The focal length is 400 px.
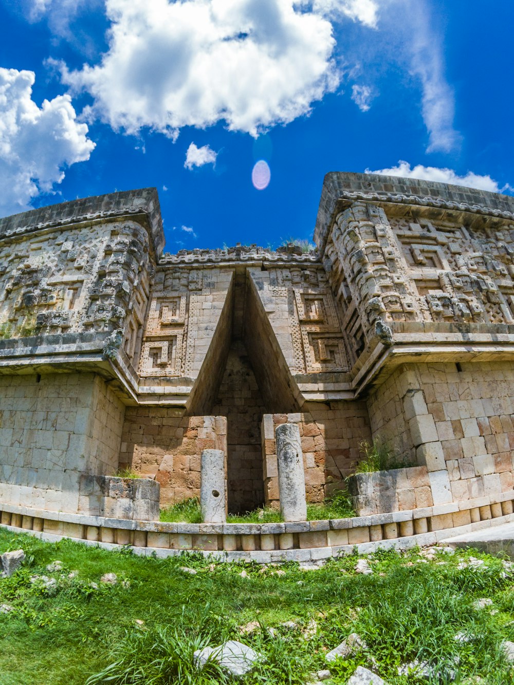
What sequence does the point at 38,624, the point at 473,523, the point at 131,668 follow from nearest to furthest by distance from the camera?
the point at 131,668 < the point at 38,624 < the point at 473,523

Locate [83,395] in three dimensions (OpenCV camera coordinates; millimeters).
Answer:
(-3414, 1042, 7793)

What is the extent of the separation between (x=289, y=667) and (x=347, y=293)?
8.05 m

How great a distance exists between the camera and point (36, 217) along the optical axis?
10.8 meters

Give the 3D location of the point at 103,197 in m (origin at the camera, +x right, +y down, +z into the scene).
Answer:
(-4.08, -3.87, 10.52)

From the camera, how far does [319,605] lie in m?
4.05

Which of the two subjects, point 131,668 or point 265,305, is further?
point 265,305

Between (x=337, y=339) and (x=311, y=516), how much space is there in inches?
188

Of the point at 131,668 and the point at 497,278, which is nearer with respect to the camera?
the point at 131,668

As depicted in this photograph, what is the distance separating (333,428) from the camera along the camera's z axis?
9086 millimetres

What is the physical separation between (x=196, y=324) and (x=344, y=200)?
486cm

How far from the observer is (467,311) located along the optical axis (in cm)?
844

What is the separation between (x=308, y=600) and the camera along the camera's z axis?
4203mm

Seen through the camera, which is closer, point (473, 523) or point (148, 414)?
point (473, 523)

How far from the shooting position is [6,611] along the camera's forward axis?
4.01 m

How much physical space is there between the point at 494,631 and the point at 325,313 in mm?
7905

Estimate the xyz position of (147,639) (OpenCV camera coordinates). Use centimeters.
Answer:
(-90, 242, 323)

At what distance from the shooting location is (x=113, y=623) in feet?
12.4

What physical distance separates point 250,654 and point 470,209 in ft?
35.4

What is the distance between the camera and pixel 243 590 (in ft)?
15.0

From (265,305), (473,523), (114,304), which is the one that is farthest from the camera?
(265,305)

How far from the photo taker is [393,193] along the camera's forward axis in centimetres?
1015

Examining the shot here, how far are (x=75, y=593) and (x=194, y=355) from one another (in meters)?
5.92
